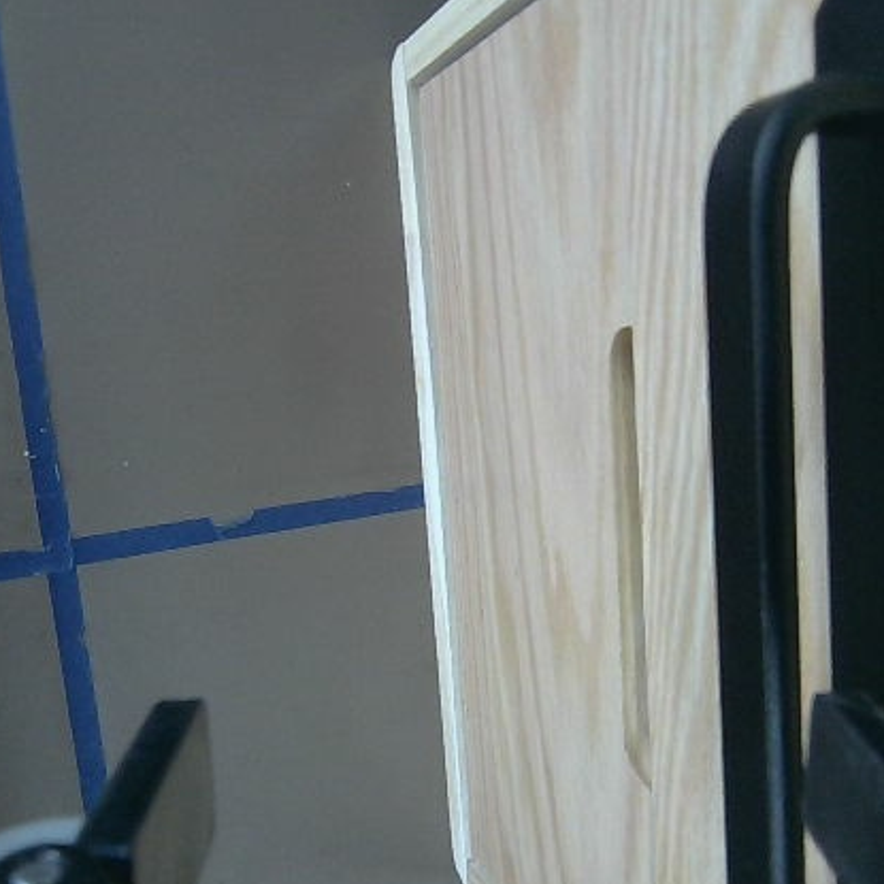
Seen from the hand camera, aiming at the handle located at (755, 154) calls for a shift up.
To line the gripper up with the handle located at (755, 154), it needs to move 3 centimeters to the right.
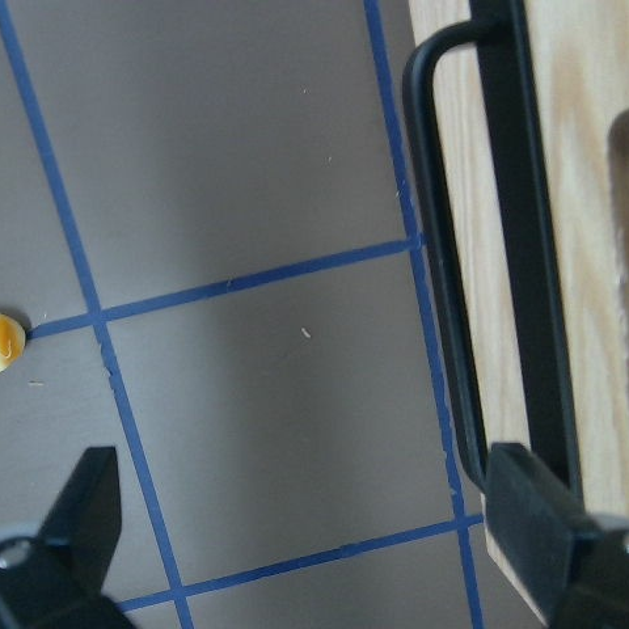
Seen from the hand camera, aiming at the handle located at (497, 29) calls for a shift up.
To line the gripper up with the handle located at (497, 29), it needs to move 7 centimeters to the right.
